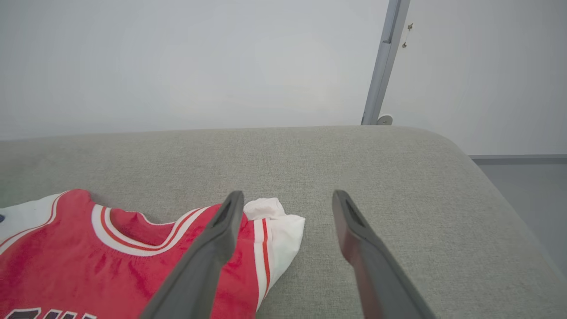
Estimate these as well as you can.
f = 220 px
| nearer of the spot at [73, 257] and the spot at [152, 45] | the spot at [73, 257] |
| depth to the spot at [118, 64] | 45.7 centimetres |
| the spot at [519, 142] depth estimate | 70.8 centimetres |
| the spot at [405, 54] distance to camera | 51.9 centimetres |
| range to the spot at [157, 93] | 50.4 centimetres |
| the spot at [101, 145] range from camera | 37.8 centimetres |
